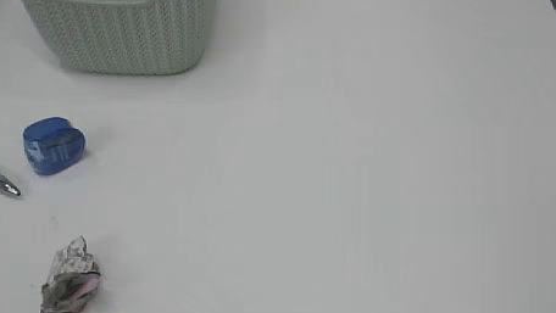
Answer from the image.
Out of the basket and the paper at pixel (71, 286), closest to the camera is the paper.
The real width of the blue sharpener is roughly 1.6 inches.
